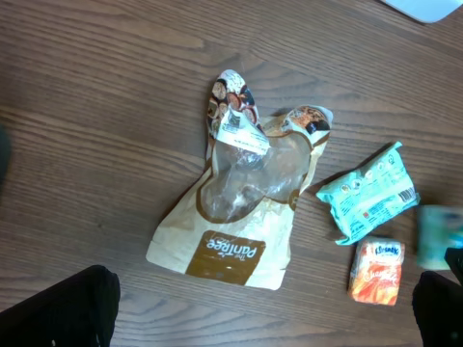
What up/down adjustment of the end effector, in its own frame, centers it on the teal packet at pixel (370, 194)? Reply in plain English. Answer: The TCP, moving up or down in the gripper frame to center on the teal packet at pixel (370, 194), needs to go 103 millimetres down.
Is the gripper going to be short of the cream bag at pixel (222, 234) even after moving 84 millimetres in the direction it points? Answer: Yes
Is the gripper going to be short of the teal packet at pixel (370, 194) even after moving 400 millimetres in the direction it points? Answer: No
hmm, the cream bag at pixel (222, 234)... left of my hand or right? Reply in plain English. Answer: Aligning the TCP with the cream bag at pixel (222, 234) requires a shift to the left.
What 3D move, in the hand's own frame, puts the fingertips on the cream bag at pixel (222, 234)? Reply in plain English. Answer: The hand-frame displacement from the fingertips to the cream bag at pixel (222, 234) is 41 millimetres left, 119 millimetres down and 184 millimetres forward.
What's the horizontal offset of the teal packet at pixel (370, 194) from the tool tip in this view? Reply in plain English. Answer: I need to move sideways to line up with the teal packet at pixel (370, 194), and the move is 121 millimetres right.
